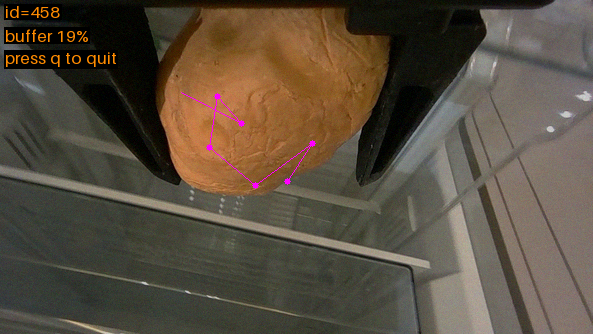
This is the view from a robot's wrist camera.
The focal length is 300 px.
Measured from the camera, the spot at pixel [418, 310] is 325mm away.
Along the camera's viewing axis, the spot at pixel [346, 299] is 337mm out.
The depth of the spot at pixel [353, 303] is 334mm.
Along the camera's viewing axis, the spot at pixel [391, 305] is 326mm out.
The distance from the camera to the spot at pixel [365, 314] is 325mm.
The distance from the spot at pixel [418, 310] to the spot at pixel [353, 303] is 71mm.
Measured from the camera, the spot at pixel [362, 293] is 339mm away.
